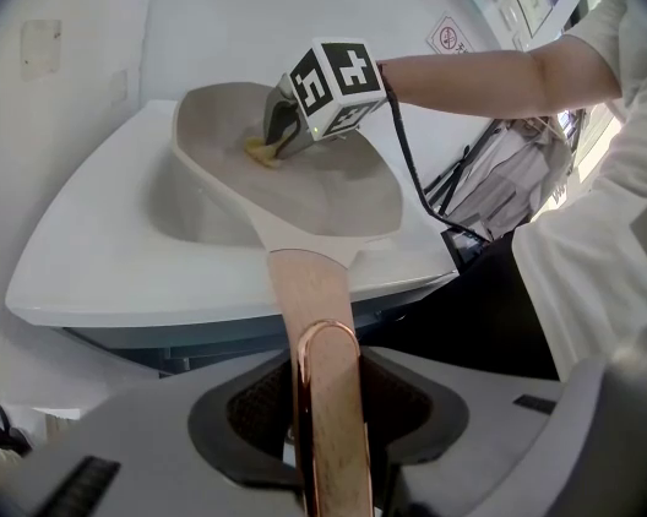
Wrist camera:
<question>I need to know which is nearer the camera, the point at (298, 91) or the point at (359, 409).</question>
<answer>The point at (359, 409)</answer>
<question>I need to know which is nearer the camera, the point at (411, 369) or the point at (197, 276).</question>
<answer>The point at (411, 369)</answer>
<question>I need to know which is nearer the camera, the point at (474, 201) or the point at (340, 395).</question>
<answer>The point at (340, 395)</answer>
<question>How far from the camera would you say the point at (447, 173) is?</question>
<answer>61.7 cm</answer>
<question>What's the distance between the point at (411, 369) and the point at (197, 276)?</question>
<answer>13.4 cm</answer>
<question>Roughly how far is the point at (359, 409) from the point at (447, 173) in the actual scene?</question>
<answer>83.4 cm</answer>
